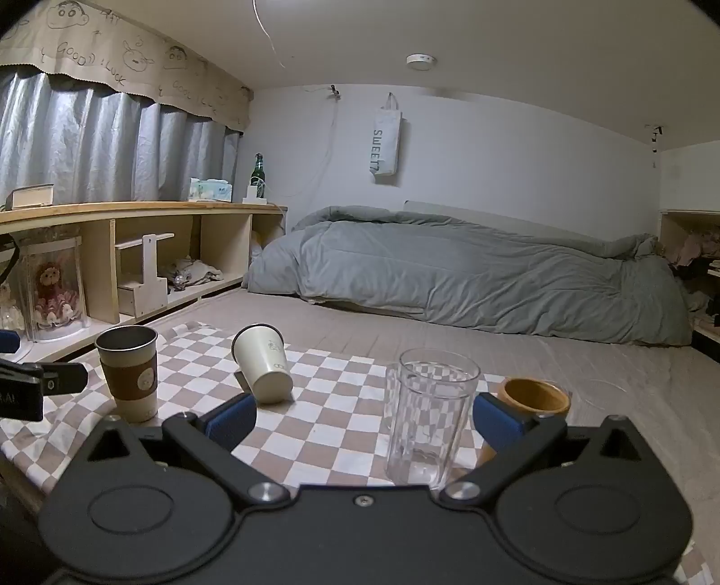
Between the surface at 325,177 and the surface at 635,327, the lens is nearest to the surface at 635,327.
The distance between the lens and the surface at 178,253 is 114 cm.
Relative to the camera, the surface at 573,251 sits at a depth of 125 cm.
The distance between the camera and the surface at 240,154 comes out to 152 cm.
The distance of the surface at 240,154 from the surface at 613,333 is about 190 cm.
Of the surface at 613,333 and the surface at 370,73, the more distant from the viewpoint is the surface at 370,73.
